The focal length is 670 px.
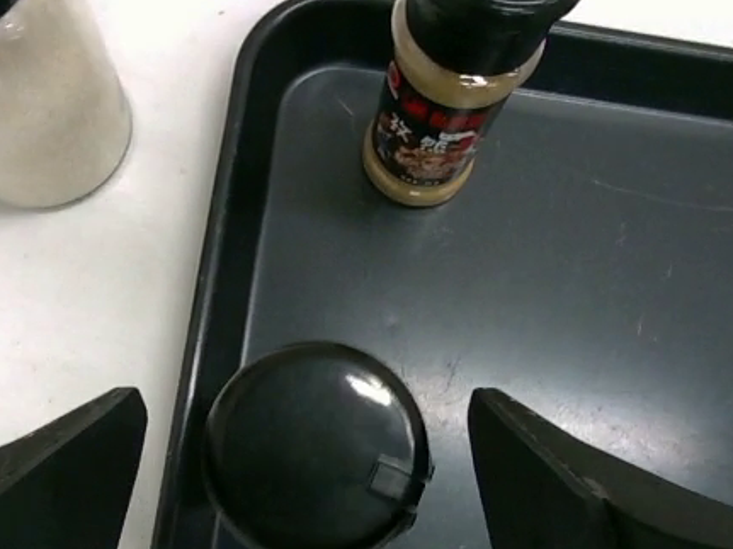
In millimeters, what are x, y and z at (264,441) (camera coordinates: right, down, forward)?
(-18, 30, 115)

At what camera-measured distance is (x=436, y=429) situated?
8.86 inches

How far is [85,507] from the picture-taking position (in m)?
0.111

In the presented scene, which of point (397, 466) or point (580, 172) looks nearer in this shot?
point (397, 466)

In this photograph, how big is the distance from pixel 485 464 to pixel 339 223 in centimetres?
12.6

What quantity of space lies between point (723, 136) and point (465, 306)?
0.129 metres

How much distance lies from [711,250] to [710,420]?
0.065 m

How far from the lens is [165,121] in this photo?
0.248 metres

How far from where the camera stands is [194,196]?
240mm

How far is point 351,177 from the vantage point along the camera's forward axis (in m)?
0.249

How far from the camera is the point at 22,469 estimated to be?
3.57 inches

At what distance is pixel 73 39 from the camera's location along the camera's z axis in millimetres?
183

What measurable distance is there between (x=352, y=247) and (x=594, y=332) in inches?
3.63

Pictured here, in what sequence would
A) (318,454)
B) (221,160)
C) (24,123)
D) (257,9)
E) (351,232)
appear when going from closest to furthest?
(318,454) < (24,123) < (221,160) < (351,232) < (257,9)

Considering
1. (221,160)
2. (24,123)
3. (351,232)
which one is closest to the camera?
(24,123)

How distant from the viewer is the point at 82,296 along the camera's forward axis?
22.4 centimetres

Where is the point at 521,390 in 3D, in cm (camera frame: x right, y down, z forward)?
(5.4, 4.1, 23.3)

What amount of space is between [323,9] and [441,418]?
0.495 ft

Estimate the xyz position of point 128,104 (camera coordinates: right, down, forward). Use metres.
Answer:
(-0.089, -0.063, 0.247)

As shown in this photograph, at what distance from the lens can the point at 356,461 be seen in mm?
116

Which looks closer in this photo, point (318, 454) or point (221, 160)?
point (318, 454)

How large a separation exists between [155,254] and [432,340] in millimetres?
103

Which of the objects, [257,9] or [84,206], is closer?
[84,206]
